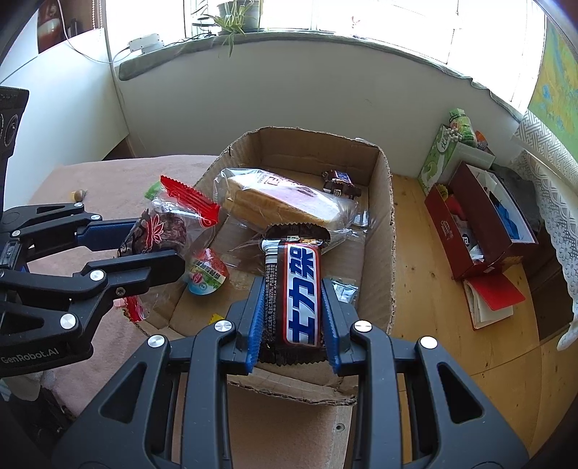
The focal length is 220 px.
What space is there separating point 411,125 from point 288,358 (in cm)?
73.6

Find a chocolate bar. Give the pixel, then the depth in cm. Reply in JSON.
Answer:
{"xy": [300, 289], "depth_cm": 10.5}

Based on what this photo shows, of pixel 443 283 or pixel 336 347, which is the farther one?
pixel 443 283

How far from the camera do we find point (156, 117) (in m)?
0.642

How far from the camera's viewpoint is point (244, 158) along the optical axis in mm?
265

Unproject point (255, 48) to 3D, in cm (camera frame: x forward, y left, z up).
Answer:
(46.6, 9.5, 49.8)

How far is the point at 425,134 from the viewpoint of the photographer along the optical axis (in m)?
0.592

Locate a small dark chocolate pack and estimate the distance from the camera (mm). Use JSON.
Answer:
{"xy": [339, 184], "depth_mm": 222}

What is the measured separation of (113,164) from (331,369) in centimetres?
50.0

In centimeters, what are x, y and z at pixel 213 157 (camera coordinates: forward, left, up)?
(32.9, 12.2, 11.3)

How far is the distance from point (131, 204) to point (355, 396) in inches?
13.39

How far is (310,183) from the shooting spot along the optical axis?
28.4cm

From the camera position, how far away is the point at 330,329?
82 millimetres

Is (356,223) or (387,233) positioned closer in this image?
(387,233)

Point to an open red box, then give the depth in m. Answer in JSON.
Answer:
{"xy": [480, 224], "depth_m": 0.432}

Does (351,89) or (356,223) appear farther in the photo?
(351,89)

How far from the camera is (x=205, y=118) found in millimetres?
648

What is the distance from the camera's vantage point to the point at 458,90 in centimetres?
43.4

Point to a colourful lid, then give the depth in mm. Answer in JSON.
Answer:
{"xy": [205, 271], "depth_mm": 178}

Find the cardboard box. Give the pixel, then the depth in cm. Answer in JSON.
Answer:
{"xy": [383, 224], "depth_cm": 18.2}

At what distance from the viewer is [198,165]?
0.312m

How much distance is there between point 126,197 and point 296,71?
0.534m
